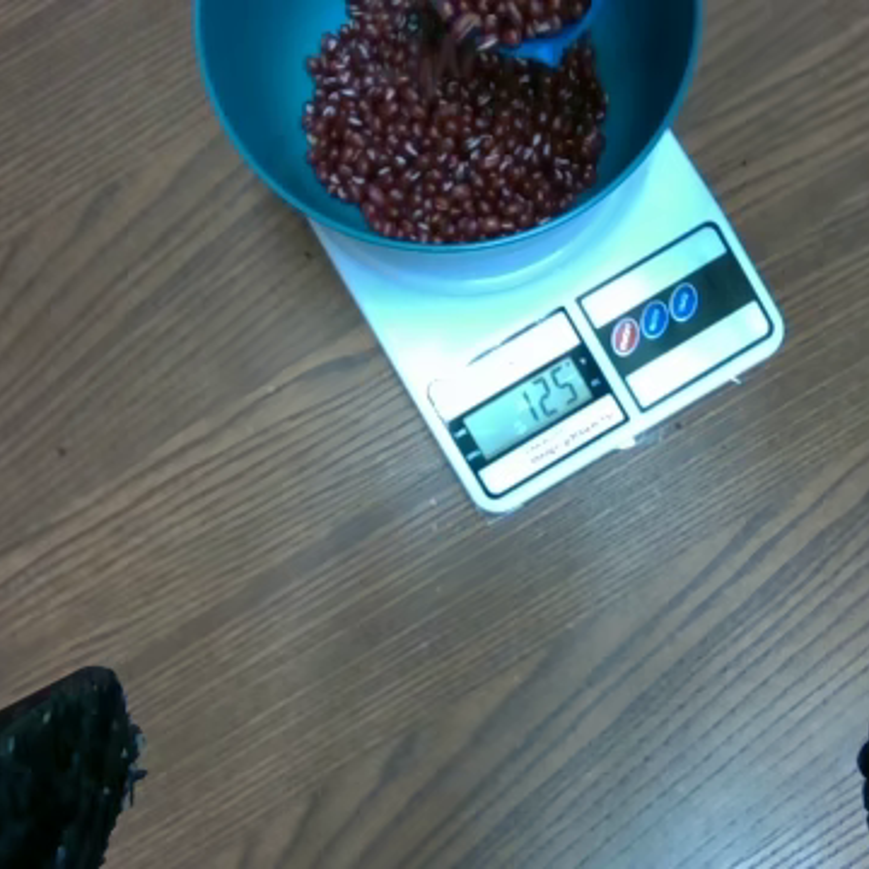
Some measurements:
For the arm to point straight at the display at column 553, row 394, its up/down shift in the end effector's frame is 58 mm down.
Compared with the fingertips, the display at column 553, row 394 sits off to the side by 16 mm right.
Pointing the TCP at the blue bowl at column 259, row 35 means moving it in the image up.
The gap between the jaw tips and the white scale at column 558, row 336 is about 249 mm.
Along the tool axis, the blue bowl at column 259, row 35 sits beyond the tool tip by 254 mm.
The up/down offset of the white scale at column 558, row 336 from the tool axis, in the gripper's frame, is 36 mm down.
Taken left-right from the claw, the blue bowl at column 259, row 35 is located 95 mm left.
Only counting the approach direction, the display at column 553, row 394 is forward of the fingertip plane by 235 mm.
